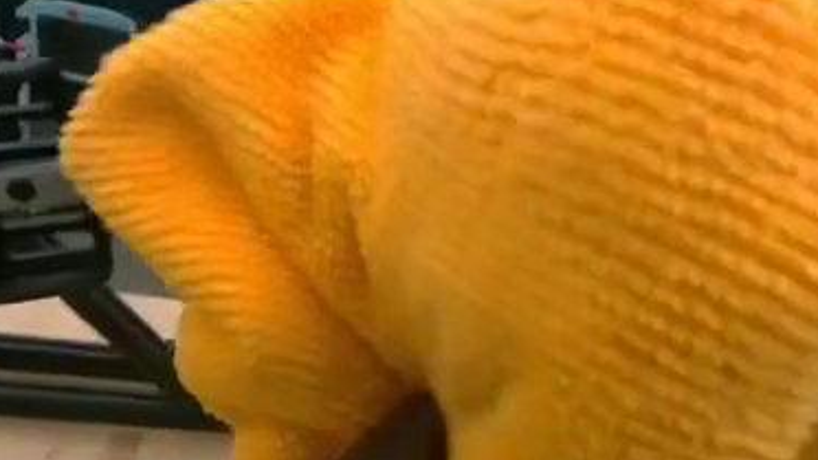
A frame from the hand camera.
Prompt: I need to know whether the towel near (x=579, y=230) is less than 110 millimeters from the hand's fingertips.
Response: Yes

